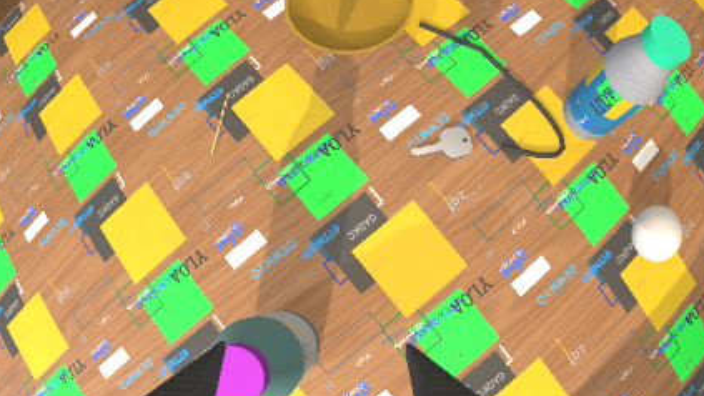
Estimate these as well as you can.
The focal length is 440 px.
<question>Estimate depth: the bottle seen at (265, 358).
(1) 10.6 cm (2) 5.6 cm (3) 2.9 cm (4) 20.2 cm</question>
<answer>4</answer>
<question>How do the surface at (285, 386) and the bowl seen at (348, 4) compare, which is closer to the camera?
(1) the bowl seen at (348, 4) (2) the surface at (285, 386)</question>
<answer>2</answer>
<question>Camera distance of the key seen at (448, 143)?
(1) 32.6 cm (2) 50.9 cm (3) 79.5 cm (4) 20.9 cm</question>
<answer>1</answer>
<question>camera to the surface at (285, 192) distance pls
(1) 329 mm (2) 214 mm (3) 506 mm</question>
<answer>1</answer>
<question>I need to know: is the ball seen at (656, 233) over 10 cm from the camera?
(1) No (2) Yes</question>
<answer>2</answer>
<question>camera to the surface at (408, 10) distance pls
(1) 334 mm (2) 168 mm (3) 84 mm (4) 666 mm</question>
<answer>1</answer>
